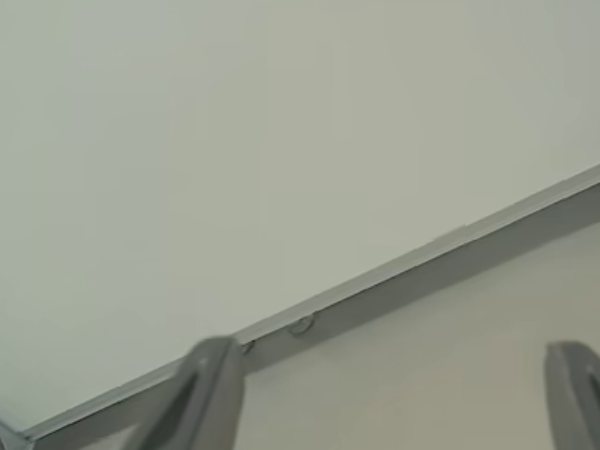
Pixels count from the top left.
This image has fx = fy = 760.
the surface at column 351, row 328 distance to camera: 34.6 inches.
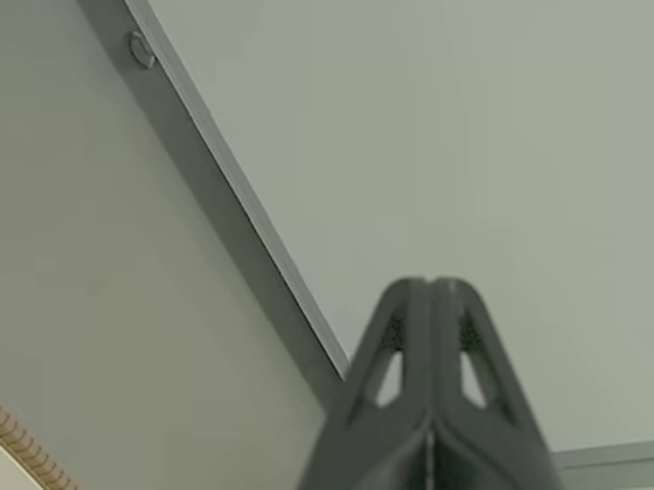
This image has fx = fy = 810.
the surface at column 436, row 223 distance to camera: 29.9 inches.
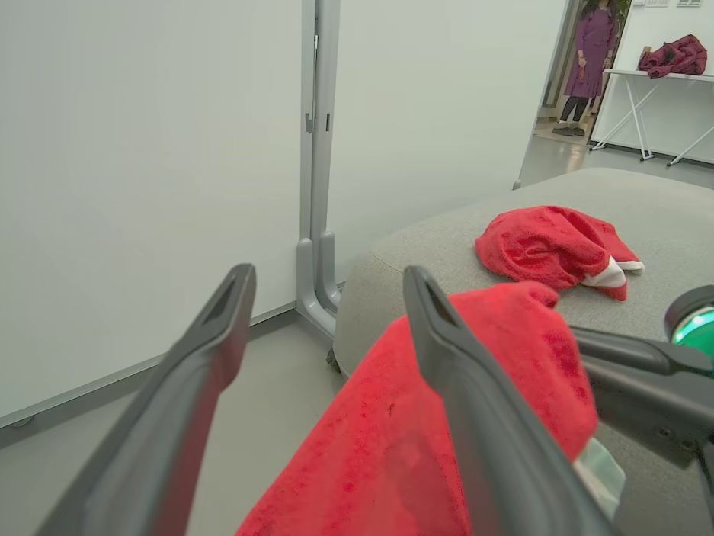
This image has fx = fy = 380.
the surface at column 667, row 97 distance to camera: 131.0 inches.
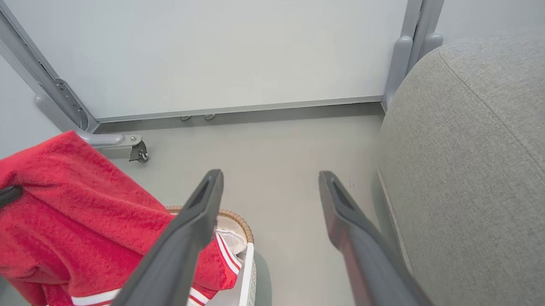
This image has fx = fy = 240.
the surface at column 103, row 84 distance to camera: 27.3 inches.
